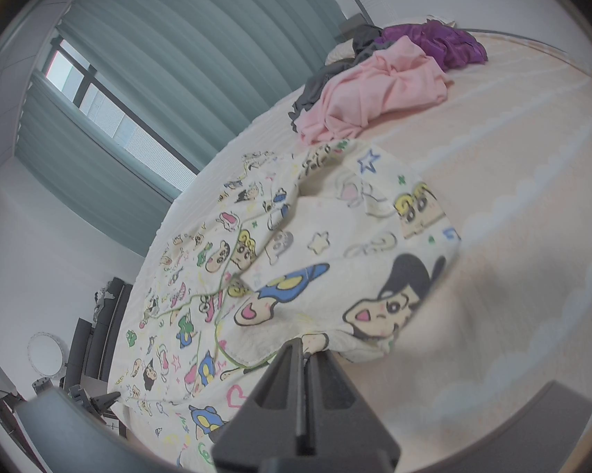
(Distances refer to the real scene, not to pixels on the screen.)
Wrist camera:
Compute the norm of the vector from point [149, 274] to point [451, 177].
=> Around 83.8 centimeters.
For my depth test, please say which of point [175, 288] and point [451, 177] is the farther object.
=> Point [175, 288].
For this image, determine the depth of point [149, 274].
=> Around 55.9 centimeters.
What distance is point [406, 107] from the camera at?
=> Around 17.3 centimeters.
